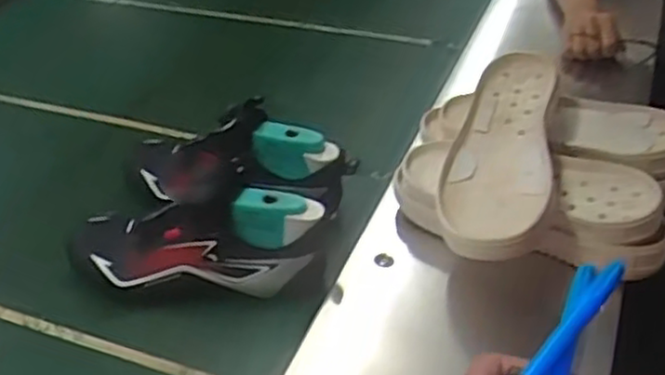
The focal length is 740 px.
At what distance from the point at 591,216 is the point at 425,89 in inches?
20.73

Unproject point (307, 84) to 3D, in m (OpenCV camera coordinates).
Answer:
(-0.037, -0.153, 1.095)

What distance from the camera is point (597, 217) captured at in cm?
62.0

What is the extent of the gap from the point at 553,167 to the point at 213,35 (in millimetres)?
627

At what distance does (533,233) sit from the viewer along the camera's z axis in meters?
0.57

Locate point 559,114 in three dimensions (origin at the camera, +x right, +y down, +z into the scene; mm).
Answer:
(220, -70, 715)

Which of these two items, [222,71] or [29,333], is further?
[222,71]

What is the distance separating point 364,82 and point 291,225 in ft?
1.57

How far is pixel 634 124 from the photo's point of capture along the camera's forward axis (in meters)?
0.69

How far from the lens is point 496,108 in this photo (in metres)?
0.71

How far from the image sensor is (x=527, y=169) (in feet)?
2.09

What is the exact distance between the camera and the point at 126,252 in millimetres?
675

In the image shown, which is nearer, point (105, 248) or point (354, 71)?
point (105, 248)

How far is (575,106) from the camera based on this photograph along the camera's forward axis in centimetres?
72.9

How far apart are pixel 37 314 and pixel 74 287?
40mm

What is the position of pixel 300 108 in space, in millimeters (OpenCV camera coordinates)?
(-49, -123, 1144)

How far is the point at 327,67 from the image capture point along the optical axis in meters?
1.06

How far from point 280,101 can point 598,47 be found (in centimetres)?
46.4

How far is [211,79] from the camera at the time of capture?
1.19 m

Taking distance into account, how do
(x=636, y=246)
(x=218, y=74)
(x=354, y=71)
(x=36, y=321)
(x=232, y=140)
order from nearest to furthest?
(x=636, y=246)
(x=36, y=321)
(x=232, y=140)
(x=354, y=71)
(x=218, y=74)

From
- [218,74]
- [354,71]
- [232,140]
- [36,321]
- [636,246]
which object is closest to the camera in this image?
[636,246]

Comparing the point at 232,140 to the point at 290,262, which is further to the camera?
the point at 232,140

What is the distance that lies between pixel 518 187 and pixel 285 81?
0.54 metres
